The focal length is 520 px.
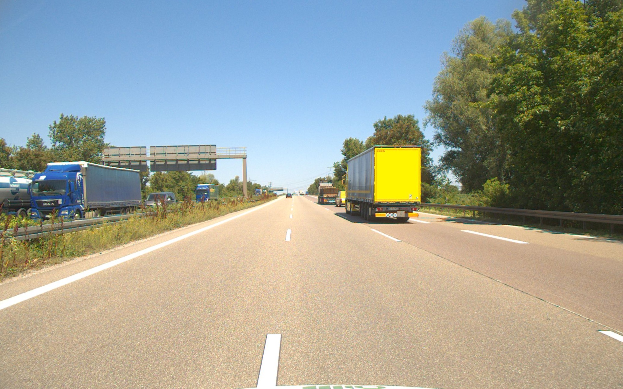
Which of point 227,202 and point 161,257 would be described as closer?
point 161,257

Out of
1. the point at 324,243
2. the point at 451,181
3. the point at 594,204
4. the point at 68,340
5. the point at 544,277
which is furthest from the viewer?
the point at 451,181

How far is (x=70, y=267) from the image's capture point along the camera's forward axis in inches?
445

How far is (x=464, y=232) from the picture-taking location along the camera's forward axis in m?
21.1

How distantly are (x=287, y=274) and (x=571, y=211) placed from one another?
20477 mm

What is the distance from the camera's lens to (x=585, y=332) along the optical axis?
5900 mm

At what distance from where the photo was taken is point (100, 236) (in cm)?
1623

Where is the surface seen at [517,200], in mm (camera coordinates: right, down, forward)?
(12049, 506, 31367)

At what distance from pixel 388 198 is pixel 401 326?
21.4 m

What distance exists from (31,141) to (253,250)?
6915cm

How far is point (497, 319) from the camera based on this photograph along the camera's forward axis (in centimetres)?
649

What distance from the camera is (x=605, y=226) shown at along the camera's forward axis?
2327 centimetres

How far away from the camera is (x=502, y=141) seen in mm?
27531

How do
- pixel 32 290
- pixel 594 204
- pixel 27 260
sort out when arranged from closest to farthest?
pixel 32 290, pixel 27 260, pixel 594 204

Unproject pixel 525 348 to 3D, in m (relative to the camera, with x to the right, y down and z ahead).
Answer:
(2.12, 1.52, 5.31)

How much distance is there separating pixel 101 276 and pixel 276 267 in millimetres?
3510

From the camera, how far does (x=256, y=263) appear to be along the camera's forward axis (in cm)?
1187

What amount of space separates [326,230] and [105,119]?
2496 inches

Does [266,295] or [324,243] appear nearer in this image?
[266,295]

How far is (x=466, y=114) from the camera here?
2363 inches

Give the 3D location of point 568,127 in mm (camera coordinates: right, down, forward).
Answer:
(12068, -2905, 25085)

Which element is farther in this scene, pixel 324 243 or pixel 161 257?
pixel 324 243

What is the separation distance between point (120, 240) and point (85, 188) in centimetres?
2132
